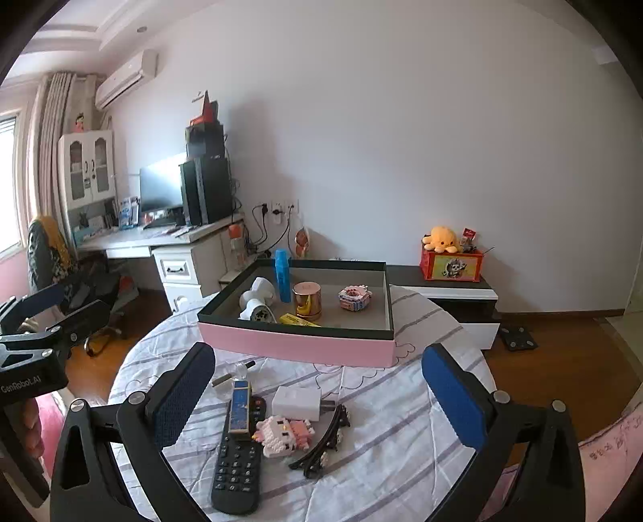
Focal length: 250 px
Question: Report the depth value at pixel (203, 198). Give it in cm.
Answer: 115.1 cm

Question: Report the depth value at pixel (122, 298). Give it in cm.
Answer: 181.1 cm

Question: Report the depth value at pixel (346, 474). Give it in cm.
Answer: 16.7 cm

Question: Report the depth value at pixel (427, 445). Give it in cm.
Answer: 18.1 cm

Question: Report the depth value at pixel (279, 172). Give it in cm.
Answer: 134.9 cm

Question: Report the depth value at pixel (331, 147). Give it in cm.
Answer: 123.8 cm

